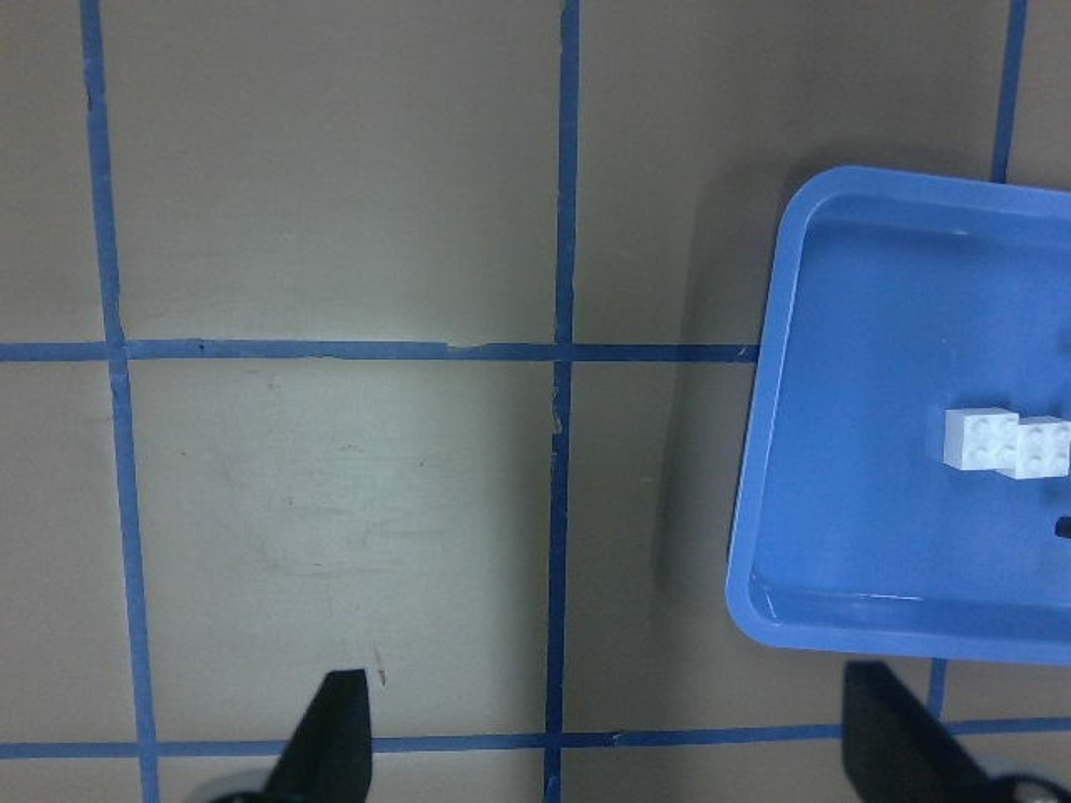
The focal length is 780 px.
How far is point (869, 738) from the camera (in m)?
0.133
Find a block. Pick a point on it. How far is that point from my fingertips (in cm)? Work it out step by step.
Where the fingertips would meet: pixel (600, 682), depth: about 16.0 cm
Block: pixel (979, 434), depth: about 43.5 cm
Forward = object depth - fingertip depth = 43.5 - 16.0 = 27.5 cm
Right of the fingertips: about 23.4 cm
Down from the fingertips: about -4.1 cm
Distance = sqrt(forward^2 + right^2 + down^2) = sqrt(27.5^2 + 23.4^2 + (-4.1)^2) = 36.3 cm
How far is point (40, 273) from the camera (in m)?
0.406
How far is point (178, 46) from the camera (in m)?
0.391
